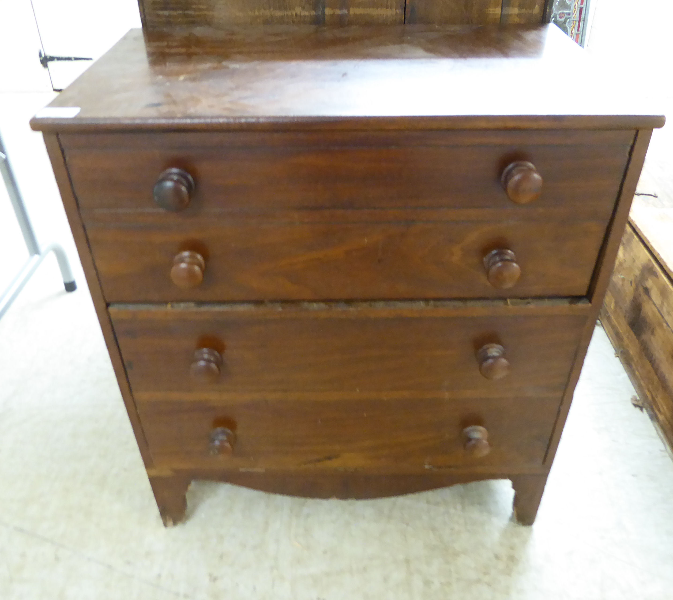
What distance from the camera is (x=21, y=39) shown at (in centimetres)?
246

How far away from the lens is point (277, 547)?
1075mm

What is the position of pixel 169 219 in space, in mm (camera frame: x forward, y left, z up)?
(713, 218, 104)

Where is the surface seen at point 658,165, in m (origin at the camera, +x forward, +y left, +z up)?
(1.62, -0.95, 0.40)

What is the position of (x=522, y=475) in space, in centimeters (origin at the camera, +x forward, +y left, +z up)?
(101, -34, -32)

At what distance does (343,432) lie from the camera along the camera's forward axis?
37.1 inches

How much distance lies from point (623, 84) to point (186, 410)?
2.66ft

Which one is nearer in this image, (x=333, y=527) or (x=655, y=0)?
(x=333, y=527)

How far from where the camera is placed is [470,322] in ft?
2.65

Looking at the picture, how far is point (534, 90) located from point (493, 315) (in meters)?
0.31

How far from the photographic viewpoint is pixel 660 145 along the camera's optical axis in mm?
1703

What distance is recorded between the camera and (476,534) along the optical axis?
42.8 inches

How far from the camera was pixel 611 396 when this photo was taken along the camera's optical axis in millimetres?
1355

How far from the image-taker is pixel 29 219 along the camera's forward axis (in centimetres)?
154

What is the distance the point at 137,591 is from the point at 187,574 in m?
0.09

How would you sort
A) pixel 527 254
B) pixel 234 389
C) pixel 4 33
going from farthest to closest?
1. pixel 4 33
2. pixel 234 389
3. pixel 527 254

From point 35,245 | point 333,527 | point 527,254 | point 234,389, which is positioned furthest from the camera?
point 35,245

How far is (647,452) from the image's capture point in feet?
4.02

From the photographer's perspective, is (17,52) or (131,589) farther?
(17,52)

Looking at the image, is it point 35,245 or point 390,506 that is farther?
point 35,245

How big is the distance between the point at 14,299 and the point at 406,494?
1.28 metres

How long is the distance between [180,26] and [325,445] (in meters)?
0.77

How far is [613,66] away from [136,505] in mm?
1955
